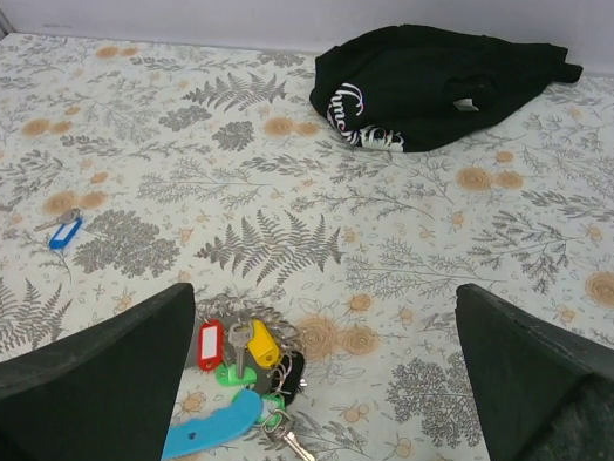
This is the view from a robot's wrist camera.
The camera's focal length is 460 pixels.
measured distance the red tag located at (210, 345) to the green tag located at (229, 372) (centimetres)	3
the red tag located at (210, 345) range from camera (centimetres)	41
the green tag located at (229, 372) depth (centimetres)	40
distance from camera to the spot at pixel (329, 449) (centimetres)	36
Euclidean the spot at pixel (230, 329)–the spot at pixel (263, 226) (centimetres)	13
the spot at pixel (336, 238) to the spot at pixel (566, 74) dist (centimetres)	40
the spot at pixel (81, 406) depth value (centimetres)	8
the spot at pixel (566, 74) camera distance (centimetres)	60
